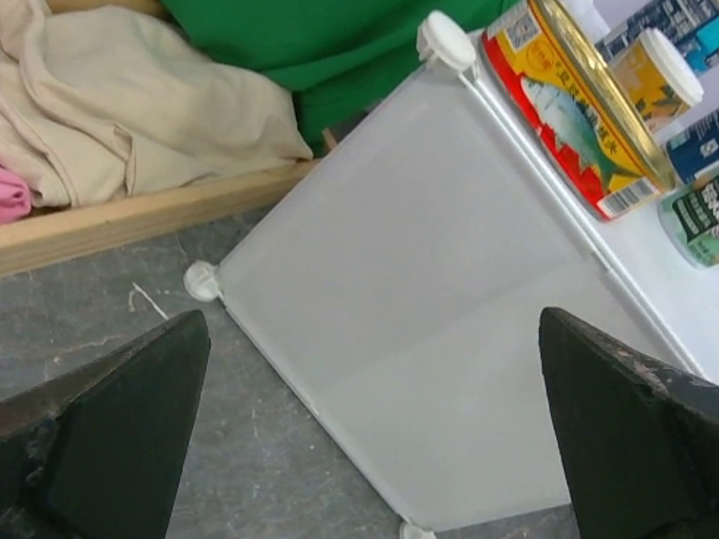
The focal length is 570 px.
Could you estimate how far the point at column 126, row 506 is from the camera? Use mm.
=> approx. 109 mm
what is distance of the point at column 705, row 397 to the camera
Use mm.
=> approx. 84 mm
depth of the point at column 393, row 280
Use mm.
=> approx. 403 mm
